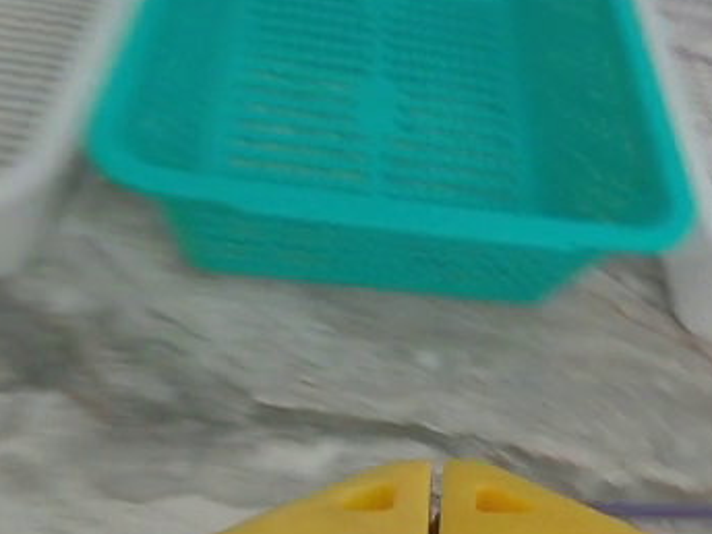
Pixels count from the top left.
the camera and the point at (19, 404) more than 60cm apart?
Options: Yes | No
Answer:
No
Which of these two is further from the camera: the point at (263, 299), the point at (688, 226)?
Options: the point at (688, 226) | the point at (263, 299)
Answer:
the point at (263, 299)
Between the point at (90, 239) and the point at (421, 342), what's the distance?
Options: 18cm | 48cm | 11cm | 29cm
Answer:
18cm
